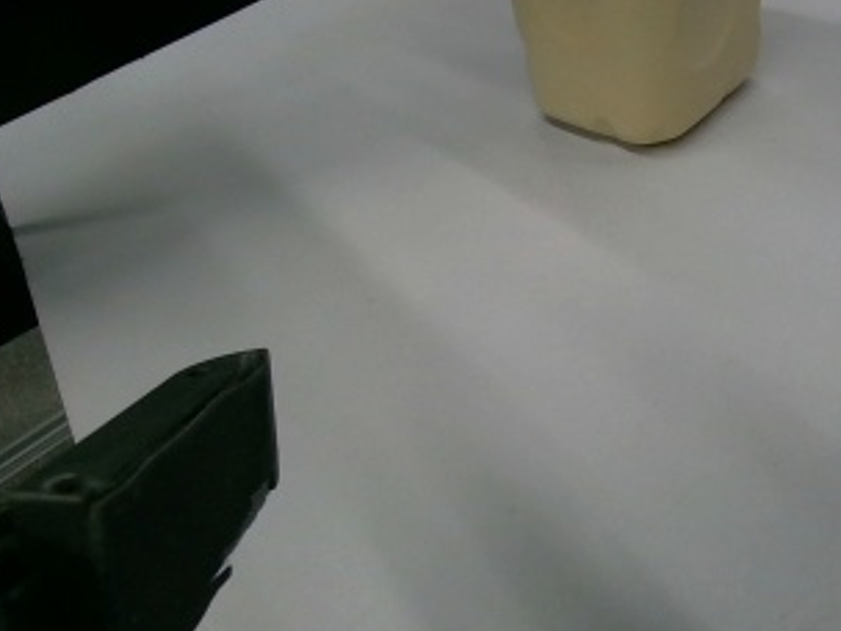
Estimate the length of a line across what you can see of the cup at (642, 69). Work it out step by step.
Real size ≈ 9.5 cm
Endpoints: (529, 69), (751, 69)
Size in the image = 751 - 529 = 222 px
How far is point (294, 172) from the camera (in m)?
0.313
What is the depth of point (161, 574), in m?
0.061
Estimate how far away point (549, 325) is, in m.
0.208
